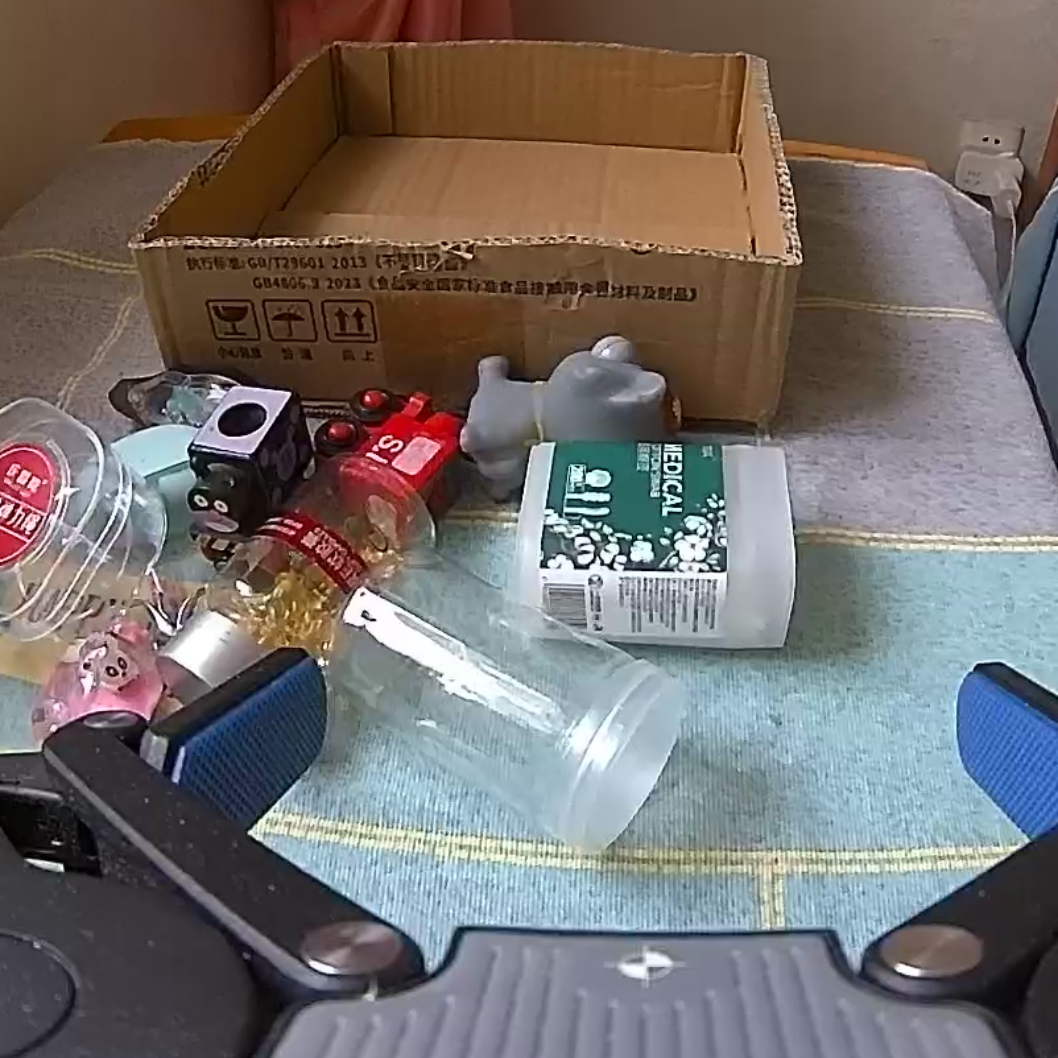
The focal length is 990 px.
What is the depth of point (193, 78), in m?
0.782
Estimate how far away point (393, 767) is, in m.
0.266
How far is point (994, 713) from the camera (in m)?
0.118
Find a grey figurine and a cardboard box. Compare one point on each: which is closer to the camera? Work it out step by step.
Grey figurine: at (600, 397), depth ≈ 31.9 cm
Cardboard box: at (410, 213), depth ≈ 47.1 cm
Depths: 31.9 < 47.1
Closer to the camera: grey figurine
